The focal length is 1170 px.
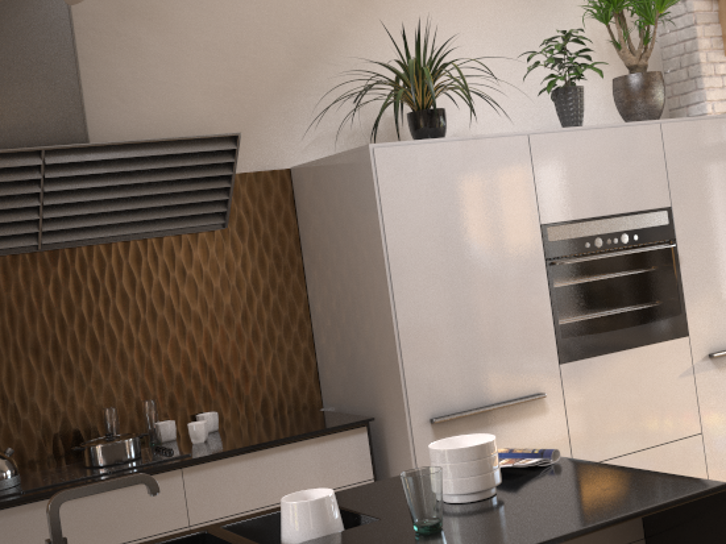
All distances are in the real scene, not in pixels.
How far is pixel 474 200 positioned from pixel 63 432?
6.14 feet

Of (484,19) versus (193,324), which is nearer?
(193,324)

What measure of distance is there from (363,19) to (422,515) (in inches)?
126

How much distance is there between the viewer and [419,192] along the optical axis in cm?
463

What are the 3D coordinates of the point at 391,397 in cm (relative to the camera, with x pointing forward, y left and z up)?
(465, -12, -50)

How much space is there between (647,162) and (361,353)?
5.13 feet

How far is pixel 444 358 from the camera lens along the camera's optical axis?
15.3 feet

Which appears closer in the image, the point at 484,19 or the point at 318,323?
the point at 318,323

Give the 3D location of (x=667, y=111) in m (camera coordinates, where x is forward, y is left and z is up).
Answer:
(6.25, -1.66, 0.88)

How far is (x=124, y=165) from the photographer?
4.63m

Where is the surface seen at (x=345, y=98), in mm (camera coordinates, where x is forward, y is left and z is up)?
(5378, 77, 799)

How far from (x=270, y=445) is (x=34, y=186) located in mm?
1317

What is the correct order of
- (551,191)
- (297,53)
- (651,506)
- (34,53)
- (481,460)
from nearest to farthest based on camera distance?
1. (651,506)
2. (481,460)
3. (34,53)
4. (551,191)
5. (297,53)

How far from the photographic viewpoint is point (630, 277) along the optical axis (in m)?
5.09

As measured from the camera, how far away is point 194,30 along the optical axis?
5.07 metres

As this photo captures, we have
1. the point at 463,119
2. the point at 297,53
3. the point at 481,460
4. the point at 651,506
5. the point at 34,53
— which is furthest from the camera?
the point at 463,119

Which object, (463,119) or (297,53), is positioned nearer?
(297,53)

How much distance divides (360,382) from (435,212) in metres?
0.79

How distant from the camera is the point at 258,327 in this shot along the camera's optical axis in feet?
16.9

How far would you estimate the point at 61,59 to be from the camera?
452 centimetres

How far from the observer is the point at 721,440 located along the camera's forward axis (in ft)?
17.4

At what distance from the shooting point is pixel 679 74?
6.14m

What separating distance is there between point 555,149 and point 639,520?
7.19ft
